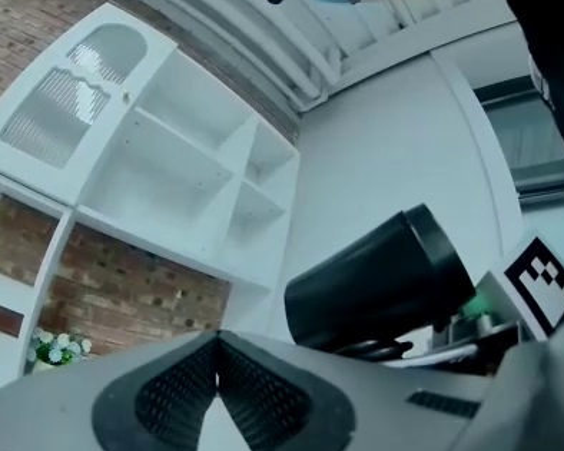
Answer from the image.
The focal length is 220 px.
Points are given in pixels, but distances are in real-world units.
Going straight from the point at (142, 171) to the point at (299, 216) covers 0.92 meters.
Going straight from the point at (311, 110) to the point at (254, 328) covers 1.64 meters.
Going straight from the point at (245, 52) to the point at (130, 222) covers 1.22 meters.
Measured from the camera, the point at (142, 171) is 0.66 meters away.
